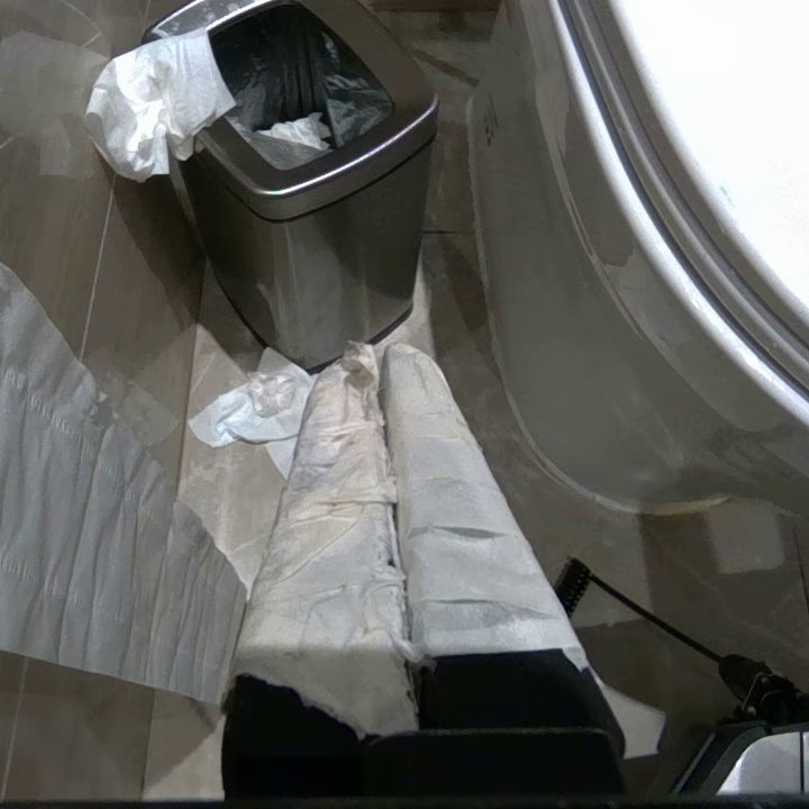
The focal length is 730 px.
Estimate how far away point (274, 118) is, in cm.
68.8
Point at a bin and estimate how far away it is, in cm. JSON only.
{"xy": [308, 211], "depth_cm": 52.9}
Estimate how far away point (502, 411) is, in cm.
73.6
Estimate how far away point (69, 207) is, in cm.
47.0
